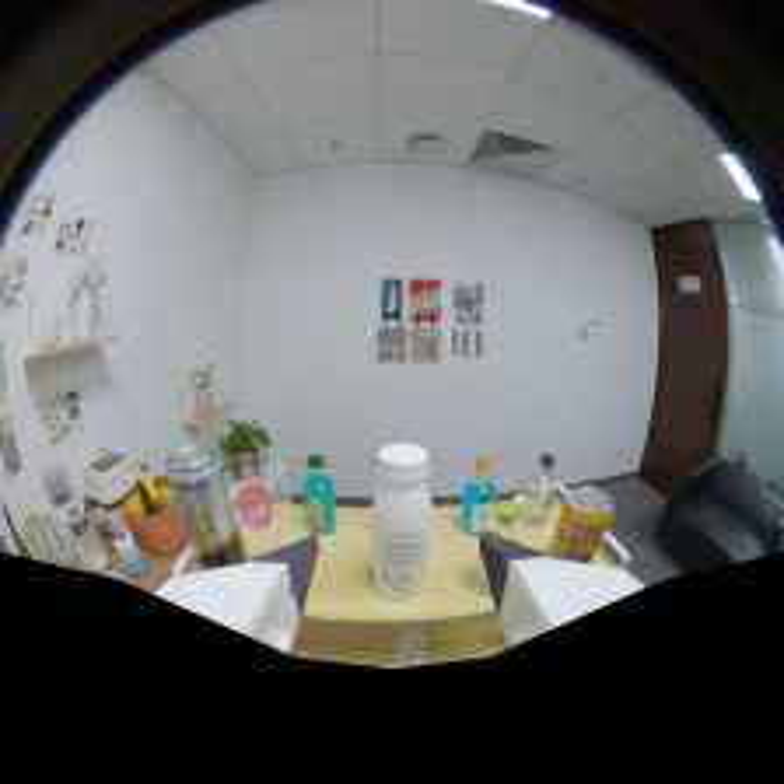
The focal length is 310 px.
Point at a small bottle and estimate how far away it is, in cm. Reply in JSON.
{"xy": [316, 491], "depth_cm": 33.2}
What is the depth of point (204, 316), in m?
1.401
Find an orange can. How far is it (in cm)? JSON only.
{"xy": [586, 512], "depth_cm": 22.1}
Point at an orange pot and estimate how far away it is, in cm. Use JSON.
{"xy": [166, 533], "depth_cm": 57.7}
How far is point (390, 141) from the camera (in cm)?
144.4
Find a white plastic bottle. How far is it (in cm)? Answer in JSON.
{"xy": [400, 523], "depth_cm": 22.4}
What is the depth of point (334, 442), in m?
2.153
